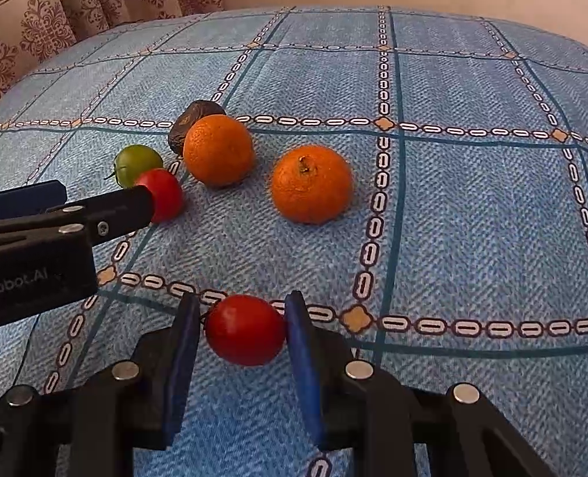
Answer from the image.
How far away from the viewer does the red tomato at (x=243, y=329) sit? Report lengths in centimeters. 11.5 cm
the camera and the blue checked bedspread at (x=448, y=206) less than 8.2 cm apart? Nope
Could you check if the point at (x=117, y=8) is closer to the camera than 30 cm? Nope
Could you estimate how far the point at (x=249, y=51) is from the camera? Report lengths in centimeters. 30.3 cm
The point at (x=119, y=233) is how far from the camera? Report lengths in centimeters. 12.6 cm
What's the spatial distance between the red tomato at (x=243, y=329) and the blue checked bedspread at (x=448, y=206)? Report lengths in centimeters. 12.1 cm
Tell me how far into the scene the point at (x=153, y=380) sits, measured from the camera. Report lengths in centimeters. 7.4 cm
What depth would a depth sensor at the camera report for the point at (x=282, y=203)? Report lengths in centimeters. 16.5 cm
